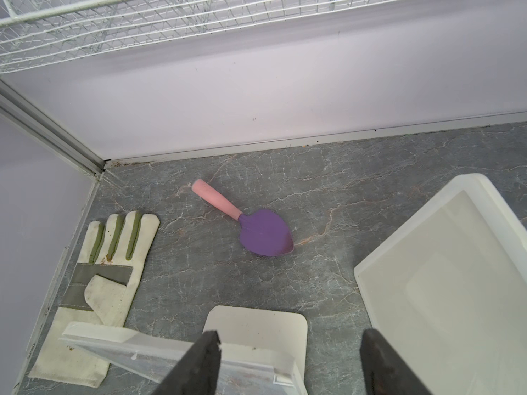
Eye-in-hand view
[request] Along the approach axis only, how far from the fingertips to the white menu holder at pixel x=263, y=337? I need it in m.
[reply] Estimated 0.159 m.
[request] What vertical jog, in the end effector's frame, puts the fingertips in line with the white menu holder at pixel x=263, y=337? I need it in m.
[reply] It's 0.211 m down in the gripper's frame.
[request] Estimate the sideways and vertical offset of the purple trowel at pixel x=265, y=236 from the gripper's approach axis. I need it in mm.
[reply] It's 30 mm left and 127 mm down in the gripper's frame.
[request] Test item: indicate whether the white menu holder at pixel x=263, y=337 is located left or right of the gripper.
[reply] I'd say left.
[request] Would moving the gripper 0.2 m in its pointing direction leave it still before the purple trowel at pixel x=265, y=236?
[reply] Yes
